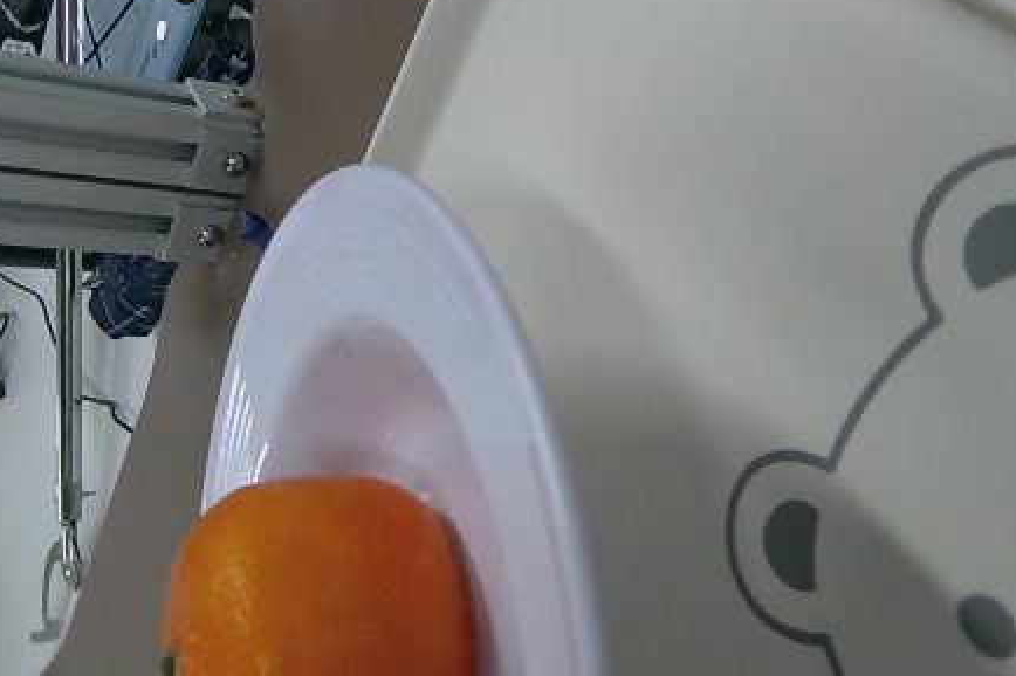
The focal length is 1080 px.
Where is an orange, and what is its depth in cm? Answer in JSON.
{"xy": [317, 606], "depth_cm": 17.8}
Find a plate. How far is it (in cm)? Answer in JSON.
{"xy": [380, 361], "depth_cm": 22.3}
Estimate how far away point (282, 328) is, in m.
0.259
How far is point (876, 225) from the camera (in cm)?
20.1
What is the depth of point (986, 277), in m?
0.183
